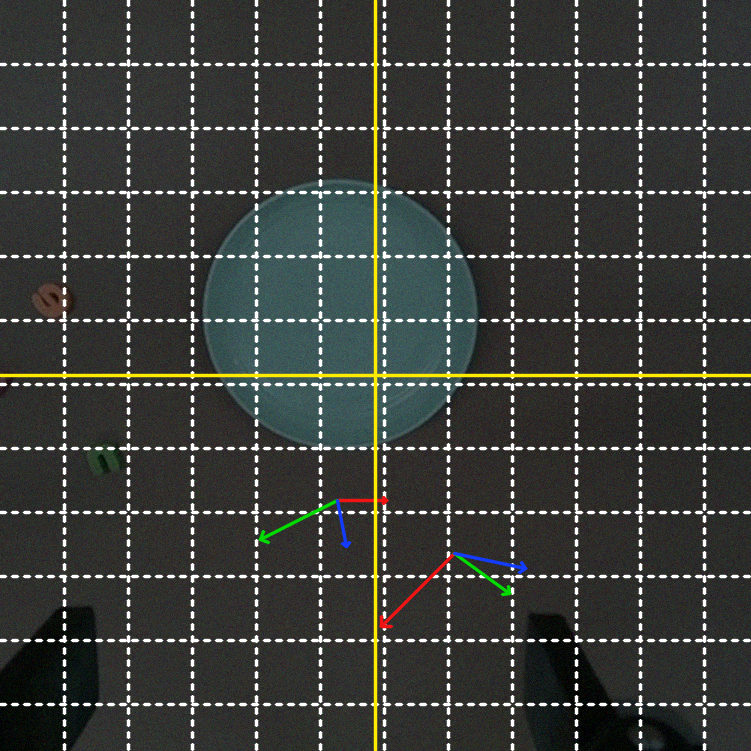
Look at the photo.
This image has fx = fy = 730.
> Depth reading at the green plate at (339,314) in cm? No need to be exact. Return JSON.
{"estimate_cm": 55}
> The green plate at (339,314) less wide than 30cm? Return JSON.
{"estimate": true}
